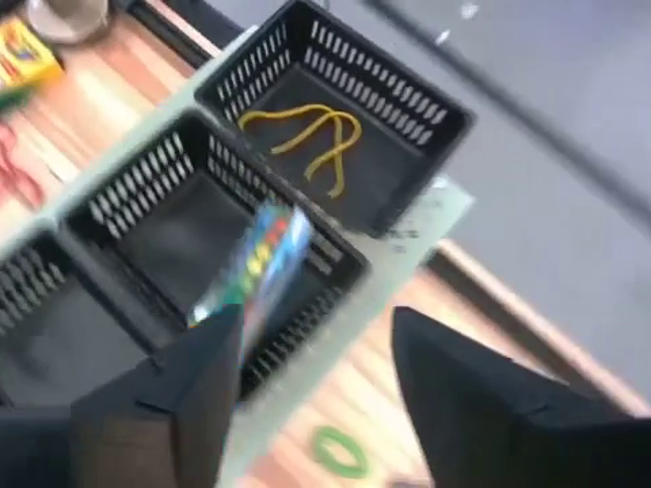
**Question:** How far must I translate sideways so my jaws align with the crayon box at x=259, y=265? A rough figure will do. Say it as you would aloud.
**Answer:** twenty-two millimetres left

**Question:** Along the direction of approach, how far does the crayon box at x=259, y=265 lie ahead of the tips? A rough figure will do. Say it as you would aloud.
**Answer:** ninety millimetres

